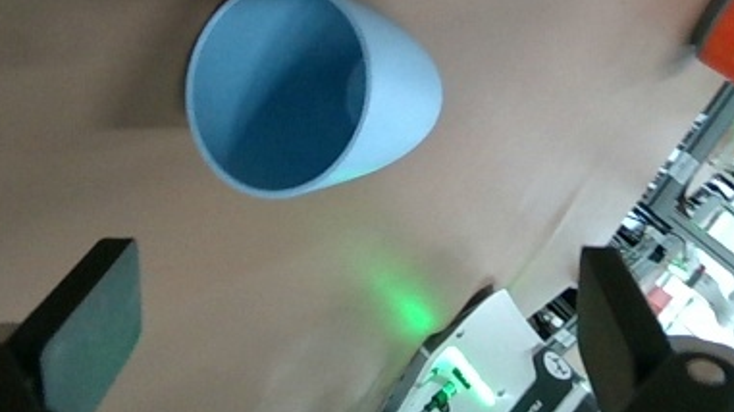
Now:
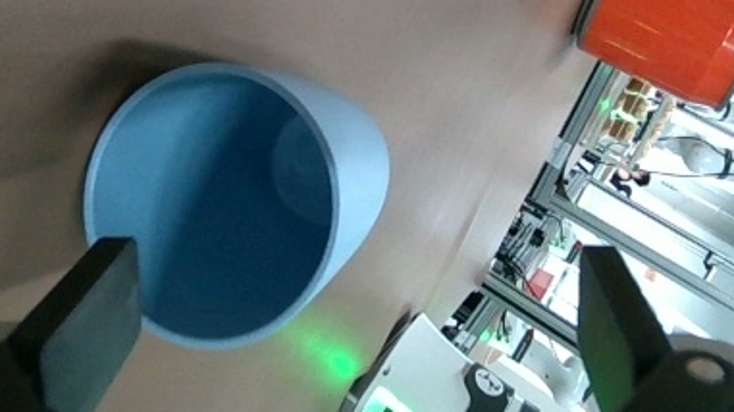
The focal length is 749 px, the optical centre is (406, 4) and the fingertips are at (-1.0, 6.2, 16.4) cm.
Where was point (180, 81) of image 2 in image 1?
out of view
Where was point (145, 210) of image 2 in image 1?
[235, 89]
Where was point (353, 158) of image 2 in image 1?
[393, 77]
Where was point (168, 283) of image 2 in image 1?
[241, 146]
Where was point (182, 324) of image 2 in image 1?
[245, 175]
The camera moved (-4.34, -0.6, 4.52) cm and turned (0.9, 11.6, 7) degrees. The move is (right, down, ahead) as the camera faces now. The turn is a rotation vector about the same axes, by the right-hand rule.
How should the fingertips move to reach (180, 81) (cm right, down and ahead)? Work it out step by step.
In image 1: out of view, so can't triangulate
Depth ≈ 22.9 cm
Right of the camera = (x − centre x) × depth ÷ focal length = (180 − 406) × 22.9 ÷ 749 = -6.9 cm
Down from the camera = (y − centre y) × depth ÷ focal length = (81 − 4) × 22.9 ÷ 749 = 2.4 cm
From the fingertips = (right, down, depth) − fingertips = (-6.9, 2.4, 22.9) − (-1.0, 6.2, 16.4) = (-5.9, -3.8, 6.5) cm
Between the fingers? no
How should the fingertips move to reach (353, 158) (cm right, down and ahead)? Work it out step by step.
In image 1: (393, 77)
Lens distortion: small
Without the rotation = (393, 77) rotated by (-0.9, -11.6, -7) degrees = (249, 101)
Disparity in x = 249 − 353 = -104 px
Pixels from centre = 249 − 406 = -157 px
Depth = (focal length × move right − pixels from centre × move ahead) ÷ disparity = (749 × (-4.34) − (-157) × 4.52) ÷ (-104) = (-3250.66 − (-709.64)) ÷ (-104) = -2541.02 ÷ (-104) = 24.4 cm
Right of the camera = (x − centre x) × depth ÷ focal length = (353 − 406) × 24.4 ÷ 749 = -1.7 cm
Down from the camera = (y − centre y) × depth ÷ focal length = (158 − 4) × 24.4 ÷ 749 = 5.0 cm
From the fingertips = (right, down, depth) − fingertips = (-1.7, 5.0, 24.4) − (-1.0, 6.2, 16.4) = (-0.7, -1.2, 8.0) cm
Between the fingers? no
